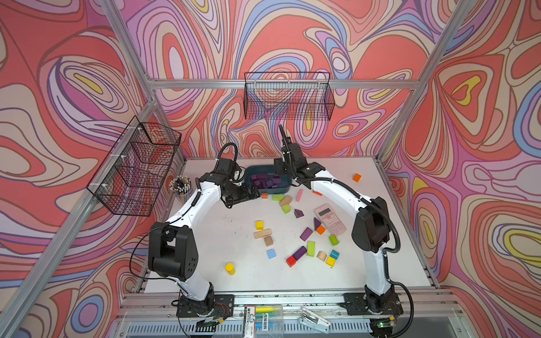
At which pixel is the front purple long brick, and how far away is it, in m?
(302, 250), 0.861 m
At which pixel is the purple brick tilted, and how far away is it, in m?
(265, 184), 1.073 m
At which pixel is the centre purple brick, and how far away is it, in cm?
(307, 232), 92.6 cm
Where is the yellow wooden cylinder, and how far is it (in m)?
(230, 267), 0.787 m
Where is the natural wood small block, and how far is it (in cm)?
(268, 241), 88.4 cm
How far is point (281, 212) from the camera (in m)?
1.003
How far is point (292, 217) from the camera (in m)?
0.984
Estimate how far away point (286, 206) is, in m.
0.996
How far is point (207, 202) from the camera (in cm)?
56.1
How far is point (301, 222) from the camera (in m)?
0.968
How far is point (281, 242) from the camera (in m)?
0.902
